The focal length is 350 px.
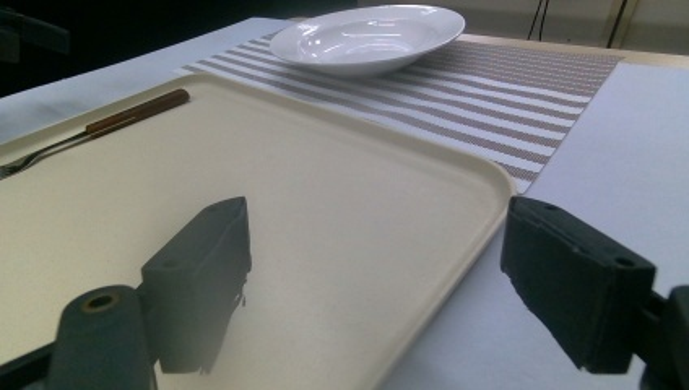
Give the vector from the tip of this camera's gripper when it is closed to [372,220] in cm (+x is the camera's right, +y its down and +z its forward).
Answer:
(0.7, 0.8, 8.6)

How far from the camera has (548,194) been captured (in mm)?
202

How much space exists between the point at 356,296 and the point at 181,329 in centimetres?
10.4

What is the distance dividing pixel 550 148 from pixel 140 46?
0.881m

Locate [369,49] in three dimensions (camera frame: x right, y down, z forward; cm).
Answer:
(3.1, -17.3, 42.0)

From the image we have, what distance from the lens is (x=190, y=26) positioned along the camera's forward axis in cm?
87.5

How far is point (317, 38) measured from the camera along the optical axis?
434 millimetres

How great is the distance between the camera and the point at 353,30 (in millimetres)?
452

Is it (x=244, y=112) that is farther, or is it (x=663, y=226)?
(x=244, y=112)

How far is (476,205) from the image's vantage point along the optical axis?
7.75 inches

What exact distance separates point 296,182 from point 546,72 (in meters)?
0.263

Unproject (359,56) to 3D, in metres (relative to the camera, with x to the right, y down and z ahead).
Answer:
(0.019, -0.161, 0.409)

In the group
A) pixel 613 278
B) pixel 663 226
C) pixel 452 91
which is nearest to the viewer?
pixel 613 278

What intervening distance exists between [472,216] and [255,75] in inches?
12.49

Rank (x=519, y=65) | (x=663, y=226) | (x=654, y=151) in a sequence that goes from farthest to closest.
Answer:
(x=519, y=65)
(x=654, y=151)
(x=663, y=226)

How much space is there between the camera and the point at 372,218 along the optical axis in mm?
199

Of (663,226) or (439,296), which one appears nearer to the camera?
(439,296)

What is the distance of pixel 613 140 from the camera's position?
23.5 cm

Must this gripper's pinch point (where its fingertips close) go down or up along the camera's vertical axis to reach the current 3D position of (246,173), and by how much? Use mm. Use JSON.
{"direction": "up", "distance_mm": 22}

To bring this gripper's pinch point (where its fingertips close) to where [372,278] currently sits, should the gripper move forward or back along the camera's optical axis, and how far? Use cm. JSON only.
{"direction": "forward", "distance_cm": 5.5}

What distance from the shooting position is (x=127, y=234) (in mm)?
214

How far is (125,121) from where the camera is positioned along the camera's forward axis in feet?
1.095

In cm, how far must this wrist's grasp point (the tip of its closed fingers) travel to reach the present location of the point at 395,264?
6.8

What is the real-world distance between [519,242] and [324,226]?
0.405 feet

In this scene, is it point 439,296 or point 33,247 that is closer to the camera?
point 439,296

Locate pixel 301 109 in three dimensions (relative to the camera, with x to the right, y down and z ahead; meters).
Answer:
(-0.037, -0.074, 0.306)

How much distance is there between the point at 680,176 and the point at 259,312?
0.796 ft
